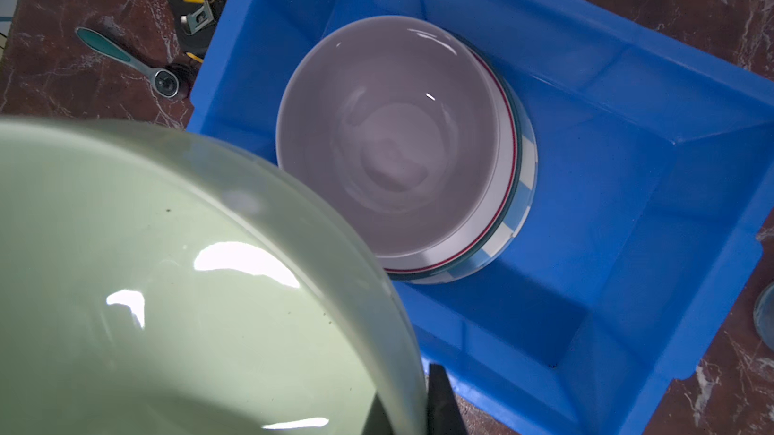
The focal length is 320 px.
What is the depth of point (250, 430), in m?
0.129
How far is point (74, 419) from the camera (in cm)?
11.3
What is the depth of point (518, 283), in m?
0.293
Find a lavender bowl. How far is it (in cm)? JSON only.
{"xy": [387, 136], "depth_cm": 25.8}
